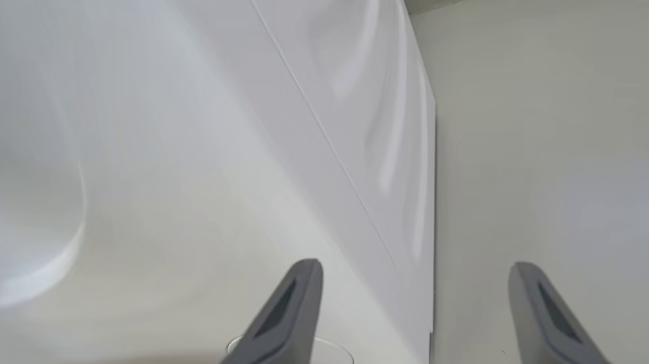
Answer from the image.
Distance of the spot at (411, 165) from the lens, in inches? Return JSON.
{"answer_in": 18.3}
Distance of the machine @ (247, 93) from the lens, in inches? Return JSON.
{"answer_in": 8.5}
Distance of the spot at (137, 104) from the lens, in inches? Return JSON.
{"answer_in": 8.5}
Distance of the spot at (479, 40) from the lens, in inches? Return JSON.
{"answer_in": 29.4}
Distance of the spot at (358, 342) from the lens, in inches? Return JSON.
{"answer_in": 14.2}
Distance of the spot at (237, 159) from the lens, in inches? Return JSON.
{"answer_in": 9.1}
